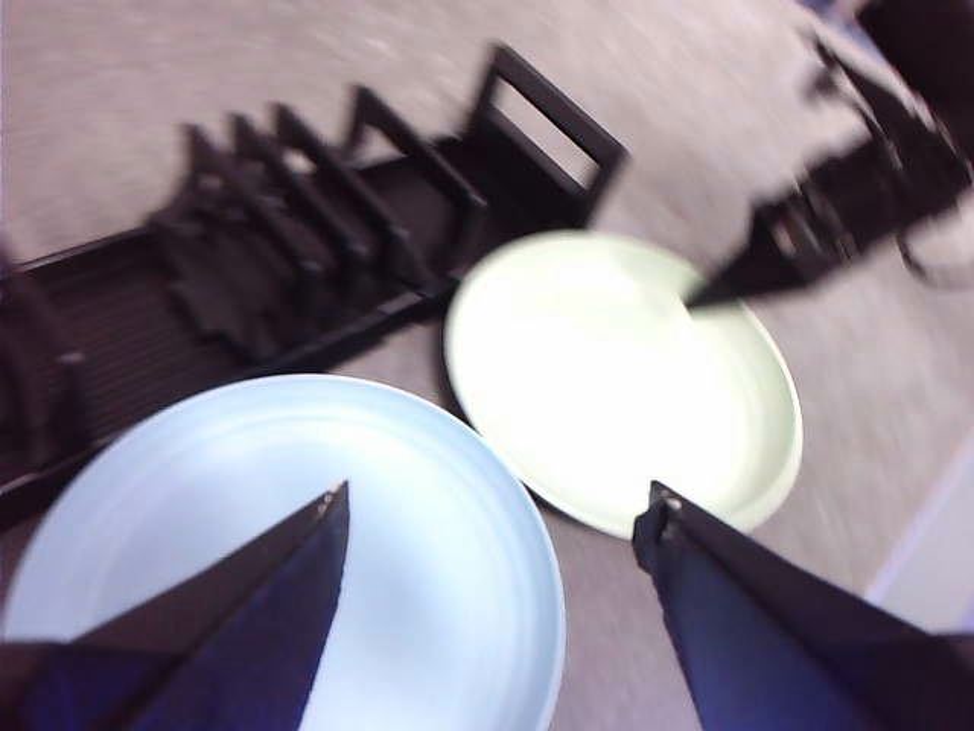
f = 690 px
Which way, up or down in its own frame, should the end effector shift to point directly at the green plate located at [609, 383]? Go down.
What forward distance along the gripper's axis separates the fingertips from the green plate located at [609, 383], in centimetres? Close to 25.3 centimetres.
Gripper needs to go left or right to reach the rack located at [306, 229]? left
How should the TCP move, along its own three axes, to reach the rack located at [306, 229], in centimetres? Shift 8.7 centimetres left, 2.0 centimetres up and 20.2 centimetres forward.
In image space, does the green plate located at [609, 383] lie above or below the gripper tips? In the image, the green plate located at [609, 383] is above the gripper tips.
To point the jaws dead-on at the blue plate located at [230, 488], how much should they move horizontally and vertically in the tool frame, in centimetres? Go 11.8 centimetres left and 8.5 centimetres down.
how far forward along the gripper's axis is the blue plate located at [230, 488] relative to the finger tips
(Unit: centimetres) Still 15.3 centimetres.
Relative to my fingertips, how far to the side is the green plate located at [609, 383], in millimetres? My estimate is 64 millimetres right.
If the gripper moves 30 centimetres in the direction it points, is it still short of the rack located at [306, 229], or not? No.
